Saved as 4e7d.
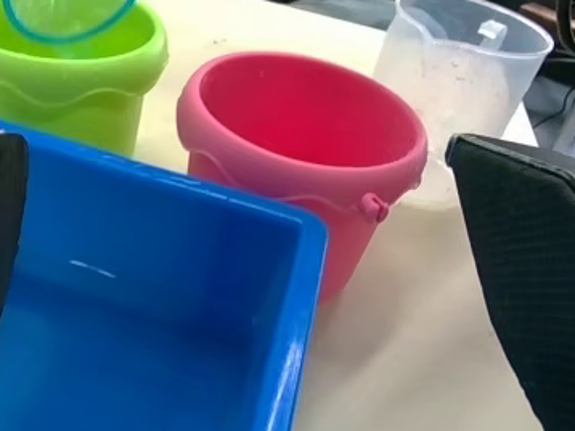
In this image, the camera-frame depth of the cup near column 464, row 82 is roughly 35.1 centimetres.
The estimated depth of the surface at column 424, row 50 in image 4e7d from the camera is 34.6 centimetres.
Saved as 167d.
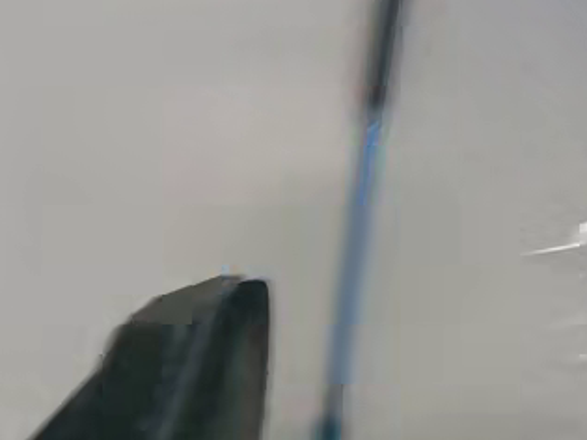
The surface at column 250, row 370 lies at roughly 8.3 centimetres from the camera.
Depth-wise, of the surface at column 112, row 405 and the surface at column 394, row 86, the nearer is the surface at column 112, row 405.
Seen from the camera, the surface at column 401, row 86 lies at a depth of 16.3 centimetres.
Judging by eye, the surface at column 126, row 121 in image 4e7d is 30.6 centimetres from the camera.
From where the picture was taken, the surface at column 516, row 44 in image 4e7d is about 38.0 centimetres away.
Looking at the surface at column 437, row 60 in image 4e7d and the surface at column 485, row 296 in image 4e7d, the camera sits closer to the surface at column 485, row 296 in image 4e7d.
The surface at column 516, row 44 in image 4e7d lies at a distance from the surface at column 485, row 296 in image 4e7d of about 32.1 centimetres.
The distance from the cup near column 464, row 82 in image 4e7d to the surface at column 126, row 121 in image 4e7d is 18.1 centimetres.
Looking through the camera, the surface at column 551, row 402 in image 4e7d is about 8.0 centimetres away.
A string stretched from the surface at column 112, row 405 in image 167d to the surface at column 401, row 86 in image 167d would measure 11.5 centimetres.
